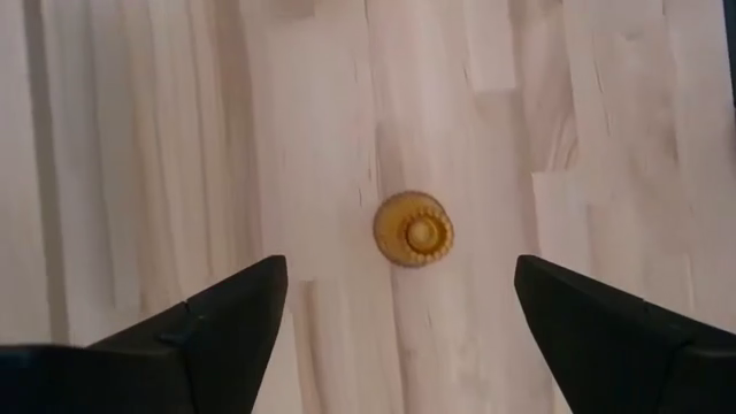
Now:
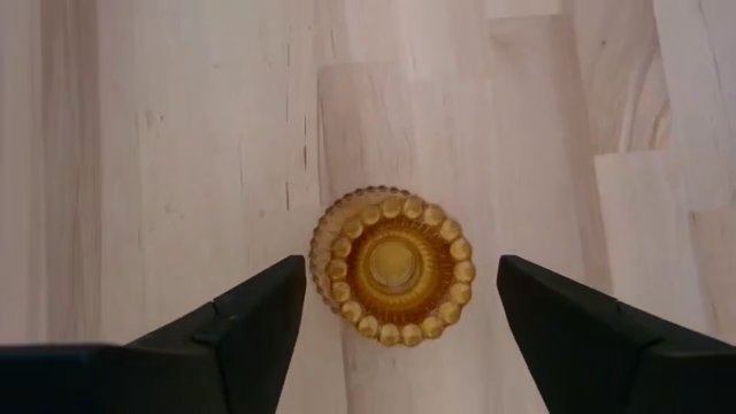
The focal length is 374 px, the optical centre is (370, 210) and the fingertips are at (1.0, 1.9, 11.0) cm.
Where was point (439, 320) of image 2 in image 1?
[440, 253]
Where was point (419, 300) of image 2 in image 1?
[432, 246]
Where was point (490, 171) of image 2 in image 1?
[472, 183]
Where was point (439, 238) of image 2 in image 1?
[440, 222]
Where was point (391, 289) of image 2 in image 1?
[421, 242]
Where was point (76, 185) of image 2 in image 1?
[246, 191]
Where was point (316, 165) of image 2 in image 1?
[376, 178]
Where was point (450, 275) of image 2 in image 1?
[445, 236]
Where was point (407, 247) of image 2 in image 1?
[426, 224]
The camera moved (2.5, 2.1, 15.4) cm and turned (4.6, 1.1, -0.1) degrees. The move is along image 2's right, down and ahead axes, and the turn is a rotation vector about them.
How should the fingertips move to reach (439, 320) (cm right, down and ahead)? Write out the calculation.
Same point in image 1: (440, 253)
Lens distortion: small, but the shift is too small to rely on once the turn is undone
Estimated depth ≈ 9.5 cm
Right of the camera = (x - centre x) * depth / focal length = (439 - 370) * 9.5 / 374 = 1.8 cm
Down from the camera = (y - centre y) * depth / focal length = (320 - 210) * 9.5 / 374 = 2.8 cm
From the fingertips = (right, down, depth) - fingertips = (1.8, 2.8, 9.5) - (1.0, 1.9, 11.0) = (0.8, 0.9, -1.5) cm
Between the fingers? yes
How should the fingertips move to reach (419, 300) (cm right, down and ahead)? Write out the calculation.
Same point in image 1: (432, 246)
Lens distortion: small, but the shift is too small to rely on once the turn is undone
Estimated depth ≈ 9.7 cm
Right of the camera = (x - centre x) * depth / focal length = (419 - 370) * 9.7 / 374 = 1.3 cm
Down from the camera = (y - centre y) * depth / focal length = (300 - 210) * 9.7 / 374 = 2.3 cm
From the fingertips = (right, down, depth) - fingertips = (1.3, 2.3, 9.7) - (1.0, 1.9, 11.0) = (0.3, 0.4, -1.3) cm
Between the fingers? yes
